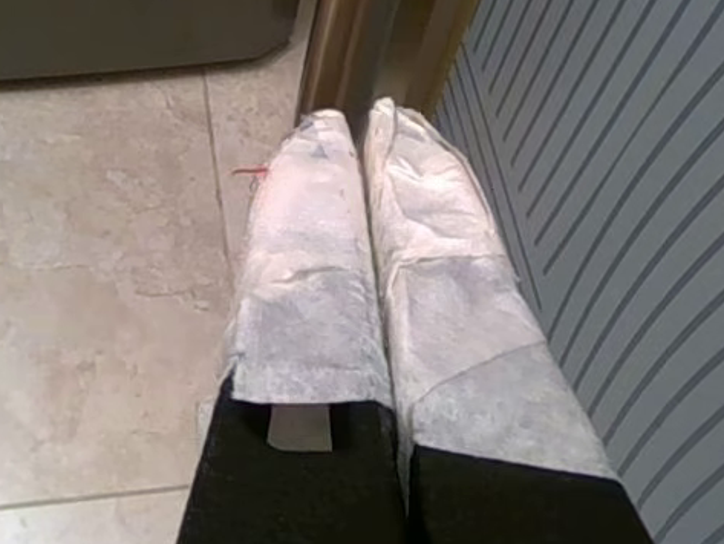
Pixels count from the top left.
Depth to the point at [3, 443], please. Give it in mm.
Its depth is about 752 millimeters.

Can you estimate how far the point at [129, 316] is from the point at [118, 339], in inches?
Looks like 0.9 inches.

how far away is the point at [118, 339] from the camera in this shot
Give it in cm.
81.3 centimeters from the camera.

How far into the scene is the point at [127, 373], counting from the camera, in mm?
801 millimeters.

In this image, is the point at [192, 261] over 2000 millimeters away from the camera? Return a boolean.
false

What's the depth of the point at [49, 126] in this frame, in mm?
Its depth is about 902 millimeters.

